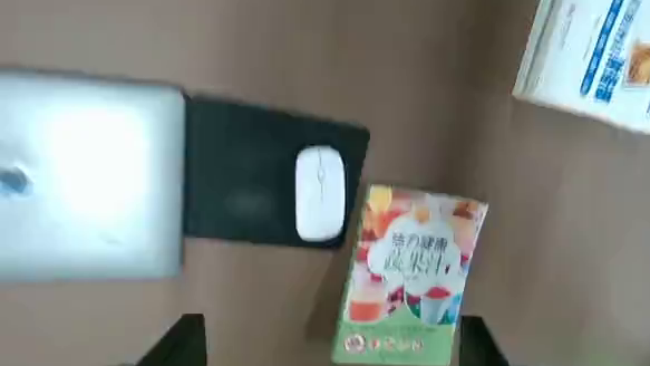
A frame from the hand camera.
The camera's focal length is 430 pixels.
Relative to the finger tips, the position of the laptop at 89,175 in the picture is higher.
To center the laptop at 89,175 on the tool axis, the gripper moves 26.2 centimetres left and 2.2 centimetres up.
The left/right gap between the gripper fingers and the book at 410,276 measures 7.0 centimetres right.
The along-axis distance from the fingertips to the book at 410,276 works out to 40.6 centimetres.
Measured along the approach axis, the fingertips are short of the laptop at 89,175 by 26.8 centimetres.
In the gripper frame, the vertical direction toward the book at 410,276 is down.
